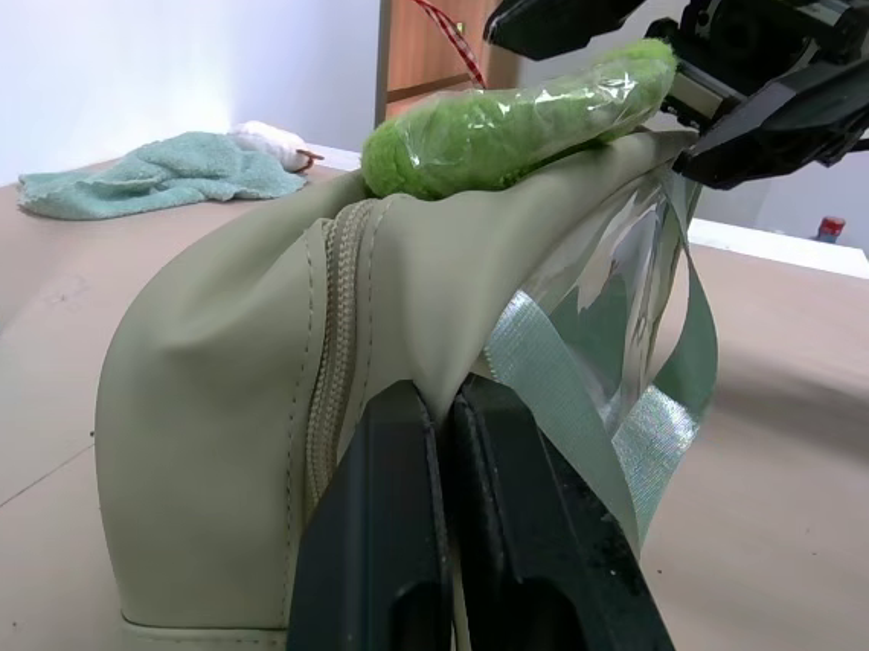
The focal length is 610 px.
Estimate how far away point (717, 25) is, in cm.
19.7
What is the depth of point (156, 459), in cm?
12.1
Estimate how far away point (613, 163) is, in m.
0.143
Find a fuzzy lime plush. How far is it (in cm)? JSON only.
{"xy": [477, 139], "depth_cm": 12.7}
